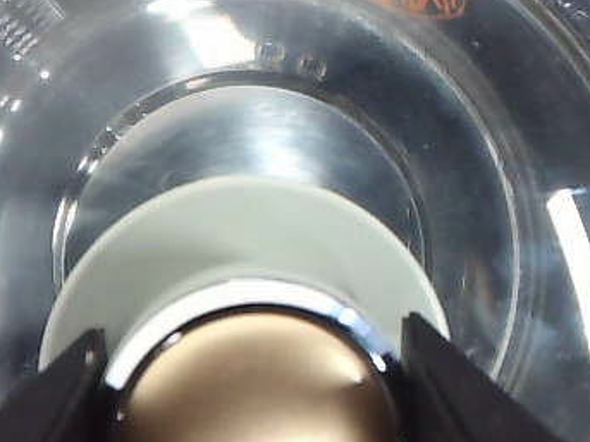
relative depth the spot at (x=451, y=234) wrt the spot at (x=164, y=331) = 17.7 cm
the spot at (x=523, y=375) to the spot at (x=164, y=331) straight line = 17.7 cm
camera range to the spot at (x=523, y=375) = 25.7 cm
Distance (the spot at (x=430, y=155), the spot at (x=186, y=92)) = 9.1 cm
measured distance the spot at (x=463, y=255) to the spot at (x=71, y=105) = 14.7 cm
